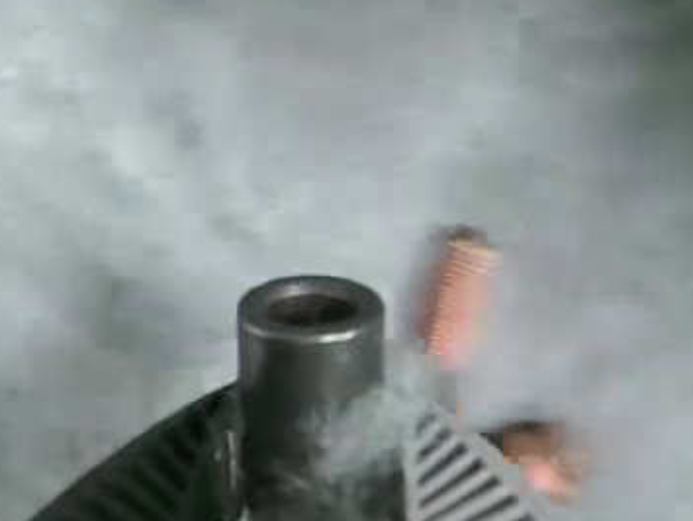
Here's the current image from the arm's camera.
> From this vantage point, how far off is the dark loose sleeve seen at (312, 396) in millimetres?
~112 millimetres
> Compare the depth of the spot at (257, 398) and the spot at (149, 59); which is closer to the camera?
the spot at (257, 398)
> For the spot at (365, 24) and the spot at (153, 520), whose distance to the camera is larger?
the spot at (365, 24)
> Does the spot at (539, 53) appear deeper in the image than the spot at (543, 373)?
no
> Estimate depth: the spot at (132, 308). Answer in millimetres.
~204 millimetres
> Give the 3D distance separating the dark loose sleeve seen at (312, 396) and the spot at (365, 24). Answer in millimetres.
~93 millimetres
